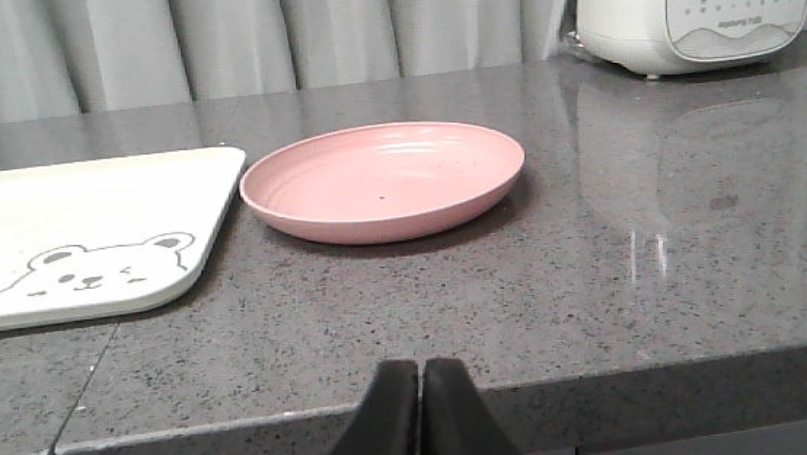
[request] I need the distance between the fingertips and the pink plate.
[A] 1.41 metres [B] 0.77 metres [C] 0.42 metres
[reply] C
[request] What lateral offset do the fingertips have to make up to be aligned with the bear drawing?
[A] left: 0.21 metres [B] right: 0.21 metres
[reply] A
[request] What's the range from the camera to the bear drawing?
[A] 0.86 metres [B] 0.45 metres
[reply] B
